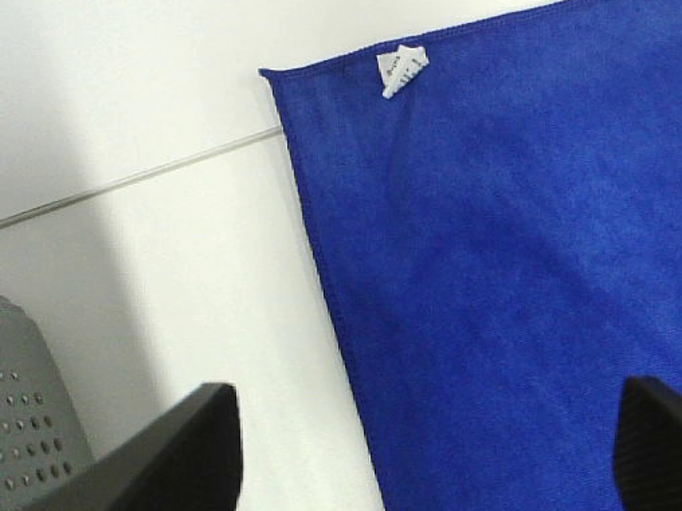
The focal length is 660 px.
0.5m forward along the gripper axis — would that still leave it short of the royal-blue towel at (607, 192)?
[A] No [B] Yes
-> A
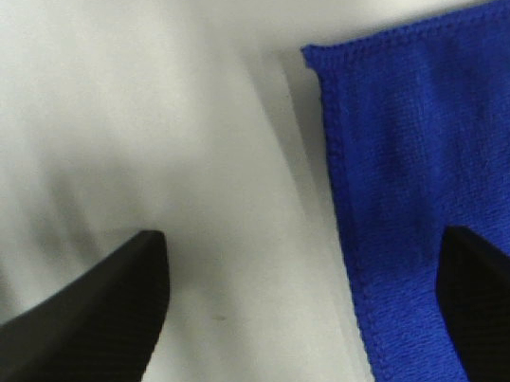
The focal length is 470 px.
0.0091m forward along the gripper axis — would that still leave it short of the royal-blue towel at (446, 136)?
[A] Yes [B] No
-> A
